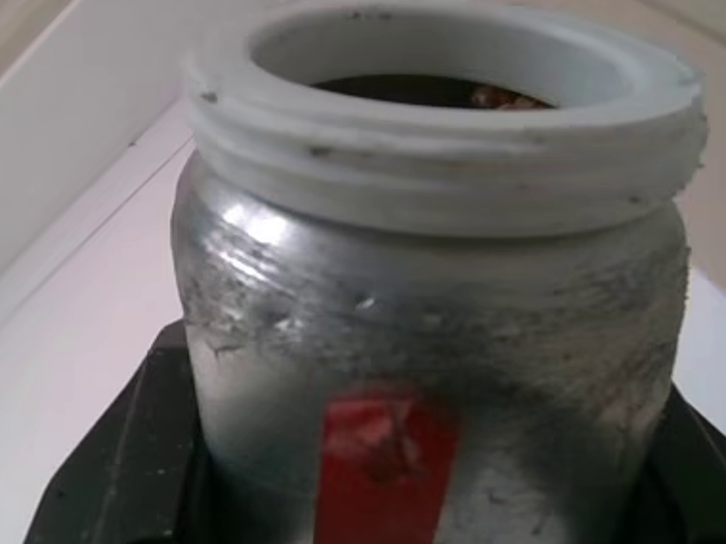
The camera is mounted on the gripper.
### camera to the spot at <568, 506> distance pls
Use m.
0.062 metres.

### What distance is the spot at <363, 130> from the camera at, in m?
0.051 metres.

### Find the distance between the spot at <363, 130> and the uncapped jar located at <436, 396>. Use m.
0.020 metres.

